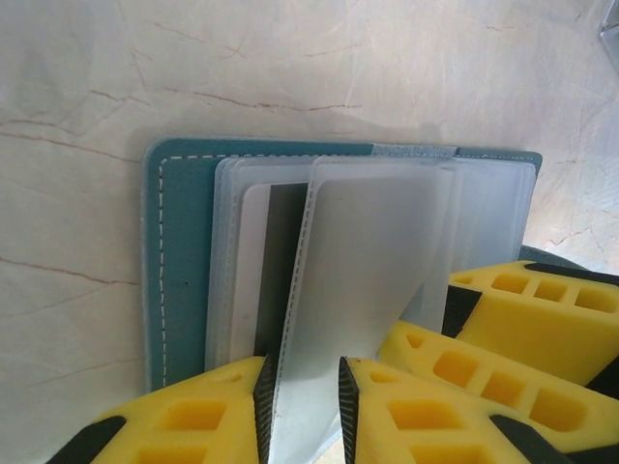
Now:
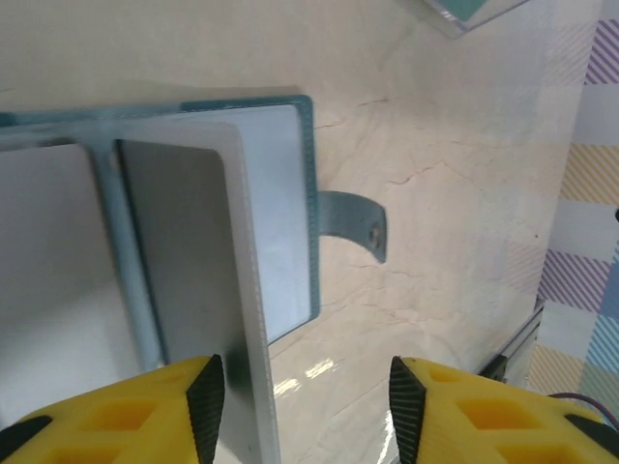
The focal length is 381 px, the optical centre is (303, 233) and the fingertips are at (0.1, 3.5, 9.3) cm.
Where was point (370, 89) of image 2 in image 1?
[568, 149]
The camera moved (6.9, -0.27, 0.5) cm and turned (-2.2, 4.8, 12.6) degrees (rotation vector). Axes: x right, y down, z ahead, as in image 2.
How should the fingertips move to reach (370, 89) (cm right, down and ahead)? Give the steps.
In image 1: (568, 149)
Lens distortion: small
Corrected for the turn = (568, 149) rotated by (2.2, -4.8, -12.6) degrees = (501, 88)
Parallax in x = 501 - 370 = 131 px
Pixels from centre = 501 - 303 = 198 px
Depth = (focal length · move right - pixels from centre · move ahead) / parallax = (381 · 6.9 - 198 · 0.5) / 131 = (2628.9 - 99) / 131 = 2529.9 / 131 = 19.3 cm
Right of the camera = (x - centre x) · depth / focal length = (370 - 303) · 19.3 / 381 = 3.4 cm
Down from the camera = (y - centre y) · depth / focal length = (89 - 233) · 19.3 / 381 = -7.3 cm
From the fingertips = (right, down, depth) - fingertips = (3.4, -7.3, 19.3) - (0.1, 3.5, 9.3) = (3.3, -10.8, 10.0) cm
Between the fingers? no
